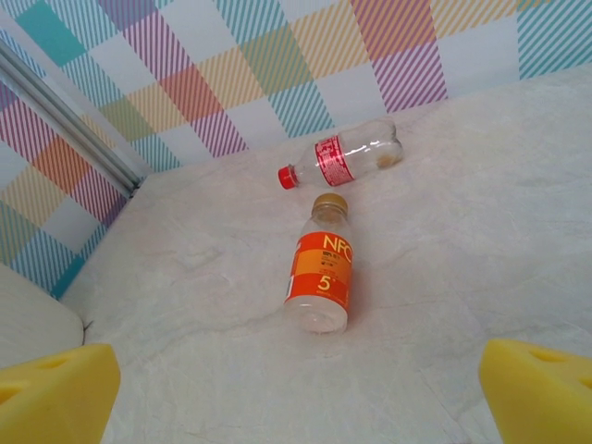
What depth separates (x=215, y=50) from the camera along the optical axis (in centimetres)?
55.1

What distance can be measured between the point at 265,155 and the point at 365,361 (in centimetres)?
40.3

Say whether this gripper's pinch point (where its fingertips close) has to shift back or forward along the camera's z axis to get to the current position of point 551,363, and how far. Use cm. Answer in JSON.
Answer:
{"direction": "back", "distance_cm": 1.8}

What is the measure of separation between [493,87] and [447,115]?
6.9 centimetres

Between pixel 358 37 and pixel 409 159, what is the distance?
0.593 feet

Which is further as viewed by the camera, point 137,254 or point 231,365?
point 137,254

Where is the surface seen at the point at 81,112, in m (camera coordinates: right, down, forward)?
(-0.423, -0.224, 0.726)

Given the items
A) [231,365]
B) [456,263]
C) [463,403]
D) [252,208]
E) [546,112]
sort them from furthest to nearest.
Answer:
[252,208]
[546,112]
[231,365]
[456,263]
[463,403]

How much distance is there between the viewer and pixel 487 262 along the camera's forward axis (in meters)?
0.321

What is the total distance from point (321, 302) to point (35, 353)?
0.371 meters

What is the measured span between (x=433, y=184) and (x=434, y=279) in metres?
0.125

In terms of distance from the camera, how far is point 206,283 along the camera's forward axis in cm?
47.4

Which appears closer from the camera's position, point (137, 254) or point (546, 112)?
point (546, 112)

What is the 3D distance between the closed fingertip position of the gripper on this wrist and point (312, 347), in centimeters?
26.6

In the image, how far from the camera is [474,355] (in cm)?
27.7

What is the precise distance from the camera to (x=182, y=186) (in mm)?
690

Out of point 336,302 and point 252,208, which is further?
point 252,208

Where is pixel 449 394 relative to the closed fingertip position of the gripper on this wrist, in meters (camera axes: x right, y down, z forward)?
(0.116, 0.092, 0.175)

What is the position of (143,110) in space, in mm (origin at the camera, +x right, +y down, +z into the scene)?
(-279, -213, 682)

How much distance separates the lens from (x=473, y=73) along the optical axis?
47.9cm

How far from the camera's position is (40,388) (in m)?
0.067

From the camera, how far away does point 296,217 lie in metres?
0.479

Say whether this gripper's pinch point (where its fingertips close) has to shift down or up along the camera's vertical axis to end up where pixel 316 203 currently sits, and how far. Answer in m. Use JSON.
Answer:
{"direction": "up", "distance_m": 0.057}

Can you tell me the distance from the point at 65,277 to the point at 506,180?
2.502ft

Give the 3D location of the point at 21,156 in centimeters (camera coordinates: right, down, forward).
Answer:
(-50.2, -12.4, 66.9)

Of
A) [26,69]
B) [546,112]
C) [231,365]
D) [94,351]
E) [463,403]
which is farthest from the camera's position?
[26,69]

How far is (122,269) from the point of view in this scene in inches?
23.26
